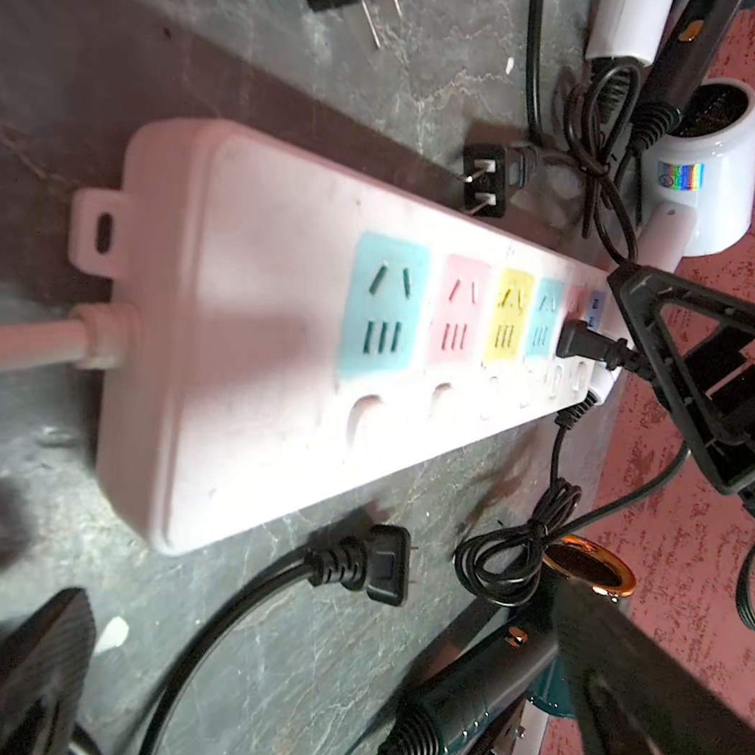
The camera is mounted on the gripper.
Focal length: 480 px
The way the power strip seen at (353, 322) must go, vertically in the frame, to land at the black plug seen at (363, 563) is down.
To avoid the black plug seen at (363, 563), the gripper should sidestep left.
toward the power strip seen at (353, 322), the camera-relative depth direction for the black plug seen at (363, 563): closer
